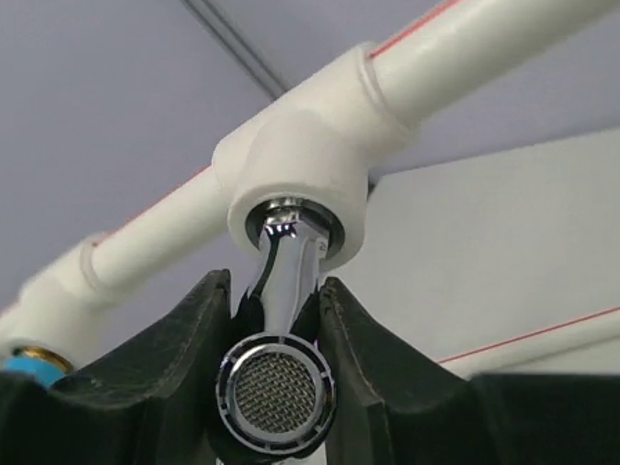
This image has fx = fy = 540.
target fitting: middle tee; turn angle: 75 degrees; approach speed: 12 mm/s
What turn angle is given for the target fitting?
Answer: The turn angle given is 75 degrees.
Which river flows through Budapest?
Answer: The Danube
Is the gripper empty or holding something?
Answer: The gripper is holding something.
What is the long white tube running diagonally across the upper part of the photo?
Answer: A plastic pipe
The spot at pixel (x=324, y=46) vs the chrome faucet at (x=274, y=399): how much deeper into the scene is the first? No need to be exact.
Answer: 659 mm
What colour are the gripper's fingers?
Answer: The gripper's fingers are black.
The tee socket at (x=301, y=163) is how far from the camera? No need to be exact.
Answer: 144 mm
